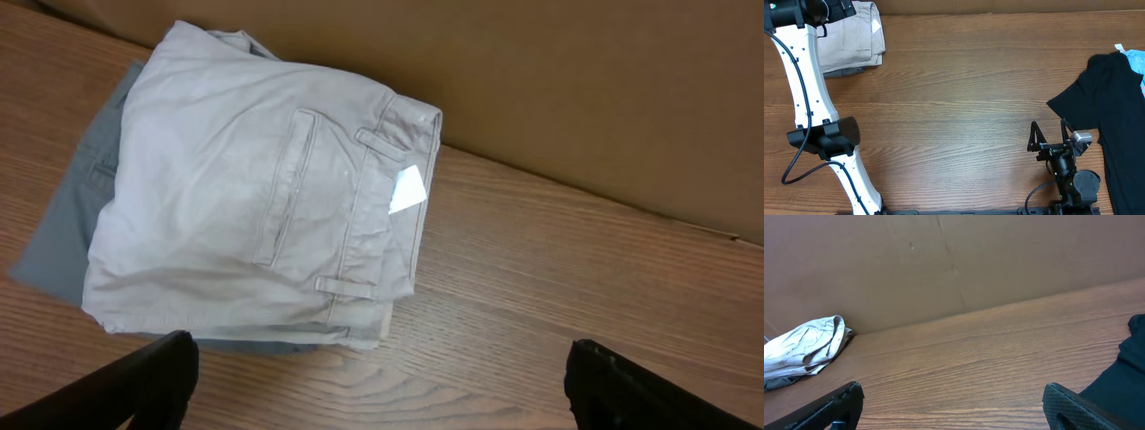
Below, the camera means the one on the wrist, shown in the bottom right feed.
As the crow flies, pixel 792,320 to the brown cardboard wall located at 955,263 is 71.5 cm.
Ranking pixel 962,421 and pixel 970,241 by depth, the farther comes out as pixel 970,241.
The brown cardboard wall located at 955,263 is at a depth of 58.6 cm.
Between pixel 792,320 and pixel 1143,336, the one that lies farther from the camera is pixel 792,320.
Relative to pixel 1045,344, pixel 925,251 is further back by 18.4 cm.
